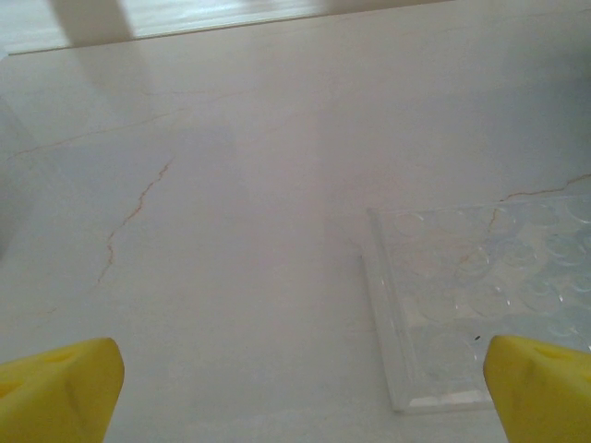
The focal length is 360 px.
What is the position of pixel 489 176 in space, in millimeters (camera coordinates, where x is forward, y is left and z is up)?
(216, -116, 26)

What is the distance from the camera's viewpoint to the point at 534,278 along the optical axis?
0.558ft

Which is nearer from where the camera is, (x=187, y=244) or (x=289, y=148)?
(x=187, y=244)

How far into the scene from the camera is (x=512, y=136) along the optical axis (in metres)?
0.239

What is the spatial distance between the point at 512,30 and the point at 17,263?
43.4 cm

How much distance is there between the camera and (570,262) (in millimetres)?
174

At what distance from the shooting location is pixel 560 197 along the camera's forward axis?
0.660ft

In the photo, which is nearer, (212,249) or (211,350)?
(211,350)

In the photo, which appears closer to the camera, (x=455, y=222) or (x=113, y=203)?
(x=455, y=222)

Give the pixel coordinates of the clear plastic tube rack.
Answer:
(462, 305)

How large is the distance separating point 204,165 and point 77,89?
0.187 m

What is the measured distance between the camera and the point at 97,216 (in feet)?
0.726

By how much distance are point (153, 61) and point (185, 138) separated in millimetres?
145

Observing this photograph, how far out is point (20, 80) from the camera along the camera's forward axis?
35.3 centimetres

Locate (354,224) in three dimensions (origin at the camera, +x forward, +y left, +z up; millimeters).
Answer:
(200, -32, -2)

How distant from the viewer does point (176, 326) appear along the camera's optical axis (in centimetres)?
16.9

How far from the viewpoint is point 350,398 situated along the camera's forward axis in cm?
14.3

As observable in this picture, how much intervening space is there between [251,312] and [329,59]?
0.251 m
